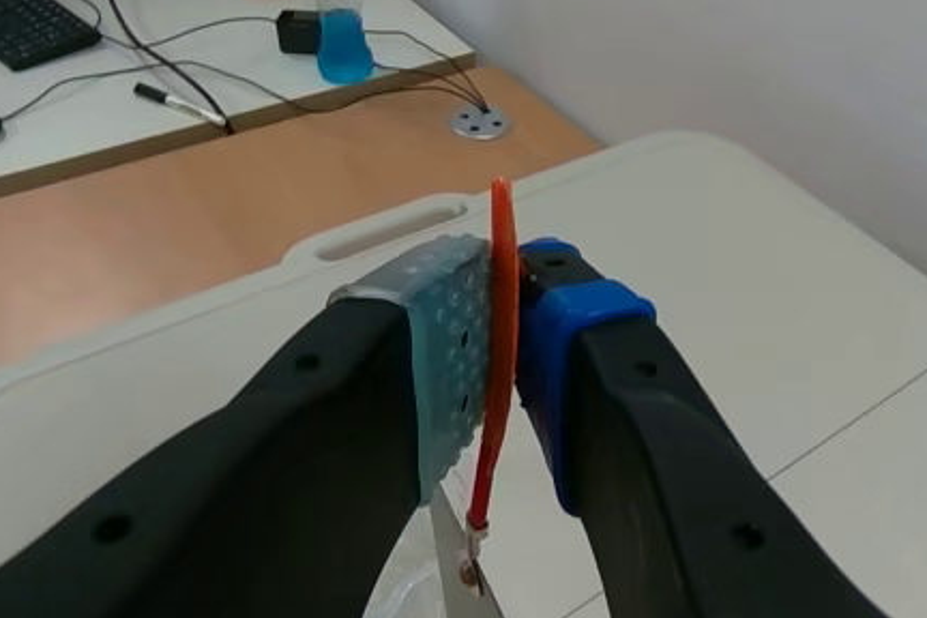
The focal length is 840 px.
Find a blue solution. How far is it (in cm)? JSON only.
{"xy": [344, 54], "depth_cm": 106.1}
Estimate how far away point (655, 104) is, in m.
0.930
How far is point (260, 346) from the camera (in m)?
0.457
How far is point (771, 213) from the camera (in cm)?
59.1
